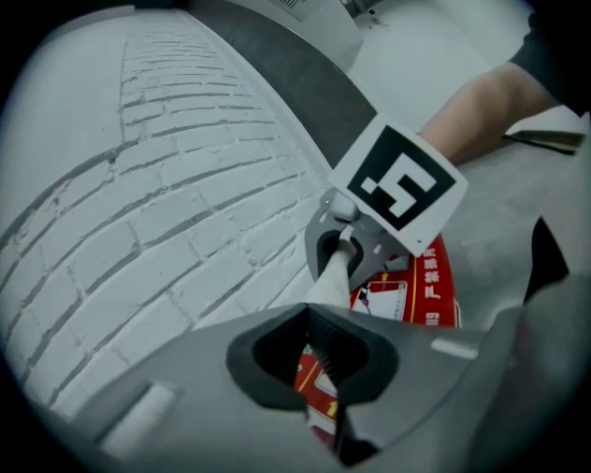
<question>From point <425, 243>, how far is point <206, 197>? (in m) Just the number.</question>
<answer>0.271</answer>
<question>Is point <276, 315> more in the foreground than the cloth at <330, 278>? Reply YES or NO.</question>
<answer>YES.</answer>
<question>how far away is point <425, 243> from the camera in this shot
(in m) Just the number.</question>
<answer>0.076</answer>
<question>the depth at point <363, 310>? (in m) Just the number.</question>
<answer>0.144</answer>
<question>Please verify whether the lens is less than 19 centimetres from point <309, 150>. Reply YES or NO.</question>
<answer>NO.</answer>
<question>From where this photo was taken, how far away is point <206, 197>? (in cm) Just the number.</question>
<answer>20.0</answer>
